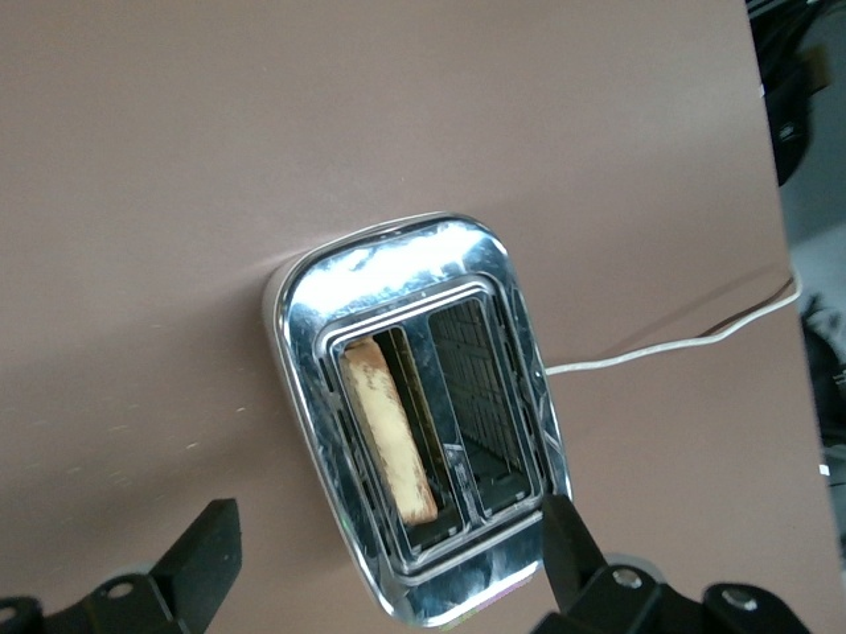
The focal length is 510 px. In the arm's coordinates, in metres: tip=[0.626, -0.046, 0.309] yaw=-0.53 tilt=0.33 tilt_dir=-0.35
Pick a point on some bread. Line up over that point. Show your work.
Bread: pixel (372, 388)
Going straight down, the gripper lands at: (331, 412)
Error right in the picture: about 0.027 m
Error up in the picture: about 0.010 m
Picture right, in the arm's axes = (cos(yaw), sin(yaw)) = (cos(-0.53), sin(-0.53)) = (0.863, -0.506)
Picture up, in the arm's axes = (-sin(yaw), cos(yaw)) = (0.506, 0.863)
Move = error right * picture right + error up * picture up = 0.027 * (0.863, -0.506) + 0.010 * (0.506, 0.863) = (0.028, -0.005) m
New position = tip + move = (0.626, -0.046) + (0.028, -0.005) = (0.654, -0.051) m
Length of the move = sqrt(0.028^2 + (-0.005)^2) = 0.028 m
Lined up before moving (within 0.02 m)? 0.028 >= 0.02, so no
